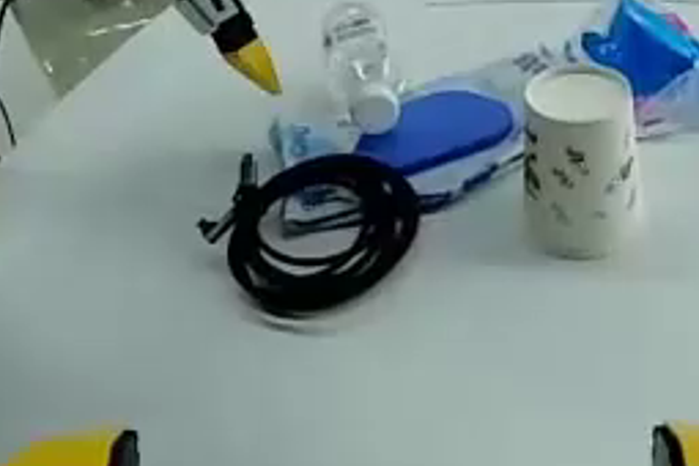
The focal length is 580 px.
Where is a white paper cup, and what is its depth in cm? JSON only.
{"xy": [579, 171], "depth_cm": 26.2}
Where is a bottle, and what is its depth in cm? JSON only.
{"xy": [354, 34], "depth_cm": 42.4}
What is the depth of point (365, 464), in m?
0.229
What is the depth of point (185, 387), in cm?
28.1
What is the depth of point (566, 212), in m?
0.277
